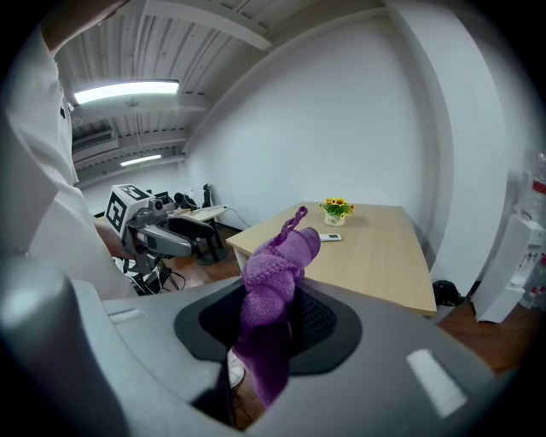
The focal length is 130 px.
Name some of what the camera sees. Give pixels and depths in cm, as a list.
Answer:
- remote (332,238): 57.7 cm

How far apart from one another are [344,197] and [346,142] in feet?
1.597

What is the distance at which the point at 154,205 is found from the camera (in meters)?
0.193

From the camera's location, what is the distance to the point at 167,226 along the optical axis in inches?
8.29

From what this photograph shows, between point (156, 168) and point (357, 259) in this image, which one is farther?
point (156, 168)

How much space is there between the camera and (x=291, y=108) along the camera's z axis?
43.34 inches

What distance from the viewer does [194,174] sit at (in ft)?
10.399

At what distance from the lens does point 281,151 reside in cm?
136.0

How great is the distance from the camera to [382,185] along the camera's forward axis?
84.3 cm

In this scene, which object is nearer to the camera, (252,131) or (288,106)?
(288,106)

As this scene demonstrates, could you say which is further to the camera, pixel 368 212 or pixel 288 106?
pixel 288 106

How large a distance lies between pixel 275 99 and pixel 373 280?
1754mm

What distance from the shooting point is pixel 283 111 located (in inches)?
45.89

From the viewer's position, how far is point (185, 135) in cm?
284.3

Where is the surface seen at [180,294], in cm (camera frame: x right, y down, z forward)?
(-5.8, 4.9, 6.2)

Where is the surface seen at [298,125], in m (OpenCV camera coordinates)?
(0.247, -0.906, 1.133)

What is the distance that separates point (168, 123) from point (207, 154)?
1.494 metres

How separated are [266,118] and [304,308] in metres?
1.753
